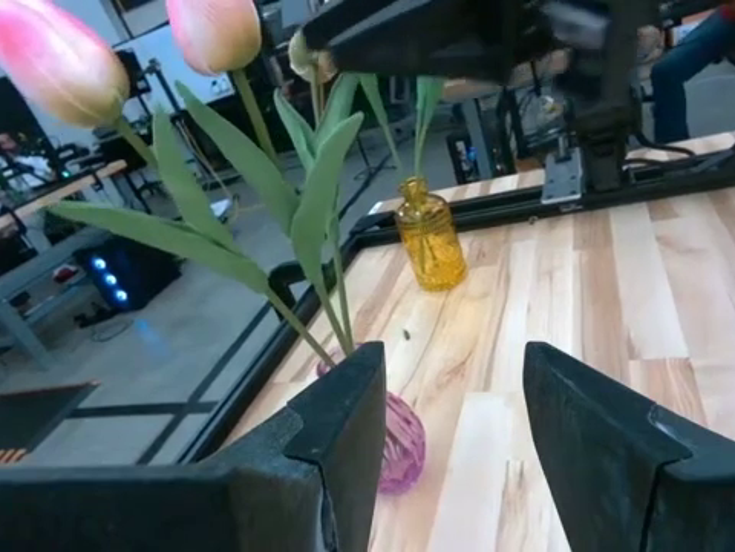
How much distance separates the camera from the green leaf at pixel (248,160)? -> Approx. 204 mm.
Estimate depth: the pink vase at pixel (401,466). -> Approx. 339 mm.
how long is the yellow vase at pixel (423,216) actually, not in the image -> Approx. 135 mm.
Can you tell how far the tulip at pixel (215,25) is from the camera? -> Approx. 172 mm.
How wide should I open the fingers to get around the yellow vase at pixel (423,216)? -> Approx. 62 mm.
